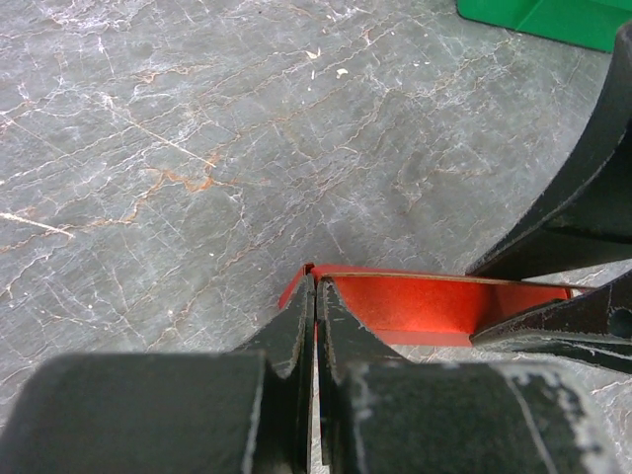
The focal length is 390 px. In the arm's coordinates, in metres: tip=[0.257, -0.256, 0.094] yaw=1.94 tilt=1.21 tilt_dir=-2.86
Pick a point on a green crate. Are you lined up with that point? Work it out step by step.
Green crate: pixel (589, 24)
Spot straight below the gripper: (286, 318)
Gap right in the picture ≈ 0.249 m
Gap up in the picture ≈ 0.251 m
Picture right, in the arm's axes = (cos(yaw), sin(yaw)) = (cos(1.94), sin(1.94)) = (-0.361, 0.933)
Picture up, in the arm's axes = (-sin(yaw), cos(yaw)) = (-0.933, -0.361)
Move = gap right * picture right + gap up * picture up = 0.249 * (-0.361, 0.933) + 0.251 * (-0.933, -0.361) = (-0.324, 0.142) m
Goal = tip + move = (0.257, -0.256) + (-0.324, 0.142) = (-0.067, -0.114) m
Distance to move = sqrt((-0.324)^2 + 0.142^2) = 0.354 m
Lined up (within 0.02 m)? 0.354 >= 0.02, so no
